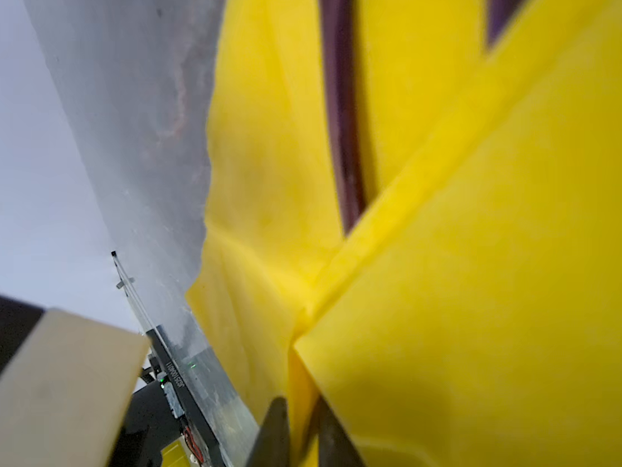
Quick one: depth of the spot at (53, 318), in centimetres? 7.1 cm
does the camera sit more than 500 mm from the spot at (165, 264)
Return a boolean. false
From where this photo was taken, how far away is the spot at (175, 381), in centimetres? 41.1 cm
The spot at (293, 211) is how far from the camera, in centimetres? 7.5 cm
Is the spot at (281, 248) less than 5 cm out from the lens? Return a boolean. false
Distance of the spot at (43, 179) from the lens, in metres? 0.534 m
